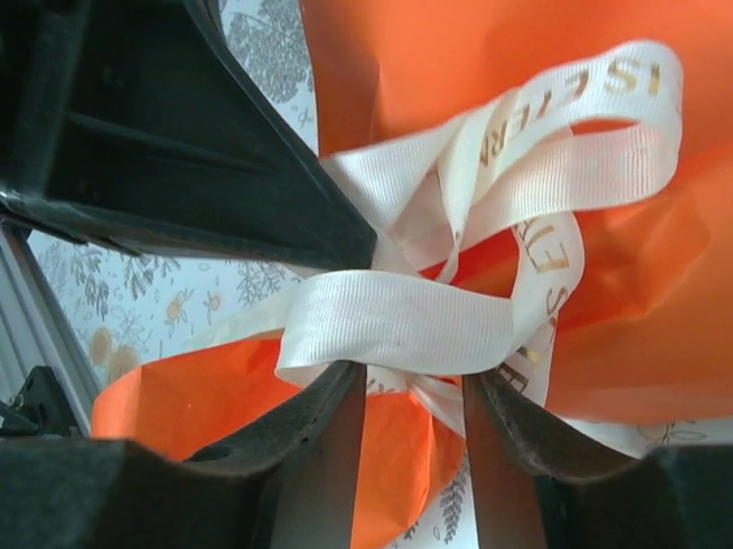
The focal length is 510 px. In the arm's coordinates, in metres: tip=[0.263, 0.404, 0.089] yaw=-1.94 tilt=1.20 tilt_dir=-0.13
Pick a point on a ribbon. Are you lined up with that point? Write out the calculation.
Ribbon: at (504, 167)
Going straight down, the gripper lands at: (413, 364)
Error right in the picture: about 0.038 m
Error up in the picture: about 0.044 m
Picture right, in the arm's axes = (cos(yaw), sin(yaw)) = (cos(-1.94), sin(-1.94)) = (-0.361, -0.933)
Picture up, in the arm's axes = (-sin(yaw), cos(yaw)) = (0.933, -0.361)
Move = error right * picture right + error up * picture up = 0.038 * (-0.361, -0.933) + 0.044 * (0.933, -0.361) = (0.027, -0.051) m
New position = tip + move = (0.263, 0.404) + (0.027, -0.051) = (0.290, 0.353) m
Length of the move = sqrt(0.027^2 + (-0.051)^2) = 0.058 m
Lined up (within 0.02 m)? 0.058 >= 0.02, so no
